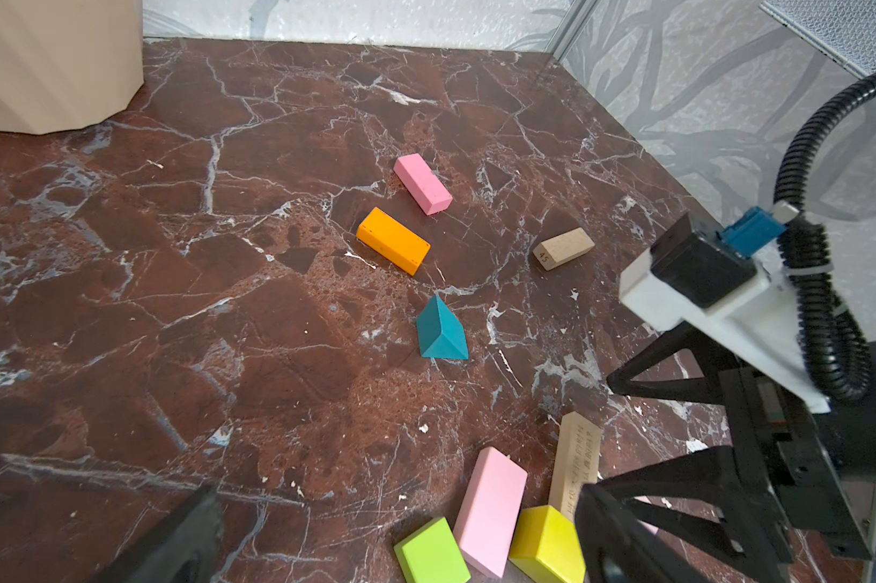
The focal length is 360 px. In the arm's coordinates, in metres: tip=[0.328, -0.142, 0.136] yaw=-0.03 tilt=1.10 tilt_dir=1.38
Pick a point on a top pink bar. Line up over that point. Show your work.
Top pink bar: at (433, 197)
Going straight down, the gripper lands at: (322, 539)
Error right in the image ≈ 0.073 m
Error up in the image ≈ 0.257 m
Image right, in the arm's axes = (cos(yaw), sin(yaw)) = (cos(-0.03), sin(-0.03)) = (1.000, -0.030)
Image up, in the arm's axes = (-sin(yaw), cos(yaw)) = (0.030, 1.000)
Move = error right × image right + error up × image up = 0.073 × (1.000, -0.030) + 0.257 × (0.030, 1.000) = (0.081, 0.255) m
Target = tip + move = (0.328, -0.142) + (0.081, 0.255) = (0.409, 0.113) m
Distance to move = √(0.081² + 0.255²) = 0.268 m
Lined up already (within 0.02 m)? 0.268 ≥ 0.02, so no
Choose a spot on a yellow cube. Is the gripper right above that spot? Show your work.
Yellow cube: at (547, 557)
Going straight down, the gripper lands at: (322, 539)
Error right in the image ≈ 0.121 m
Error up in the image ≈ -0.009 m
Image right, in the arm's axes = (cos(yaw), sin(yaw)) = (cos(-0.03), sin(-0.03)) = (1.000, -0.030)
Image up, in the arm's axes = (-sin(yaw), cos(yaw)) = (0.030, 1.000)
Move = error right × image right + error up × image up = 0.121 × (1.000, -0.030) + (-0.009) × (0.030, 1.000) = (0.121, -0.013) m
Target = tip + move = (0.328, -0.142) + (0.121, -0.013) = (0.449, -0.155) m
Distance to move = √(0.121² + (-0.013)²) = 0.122 m
Lined up (within 0.02 m)? 0.122 ≥ 0.02, so no
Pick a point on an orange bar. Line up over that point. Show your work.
Orange bar: at (383, 233)
Going straight down, the gripper lands at: (322, 539)
Error right in the image ≈ 0.025 m
Error up in the image ≈ 0.199 m
Image right, in the arm's axes = (cos(yaw), sin(yaw)) = (cos(-0.03), sin(-0.03)) = (1.000, -0.030)
Image up, in the arm's axes = (-sin(yaw), cos(yaw)) = (0.030, 1.000)
Move = error right × image right + error up × image up = 0.025 × (1.000, -0.030) + 0.199 × (0.030, 1.000) = (0.031, 0.198) m
Target = tip + move = (0.328, -0.142) + (0.031, 0.198) = (0.359, 0.056) m
Distance to move = √(0.031² + 0.198²) = 0.200 m
Lined up already (within 0.02 m)? 0.200 ≥ 0.02, so no
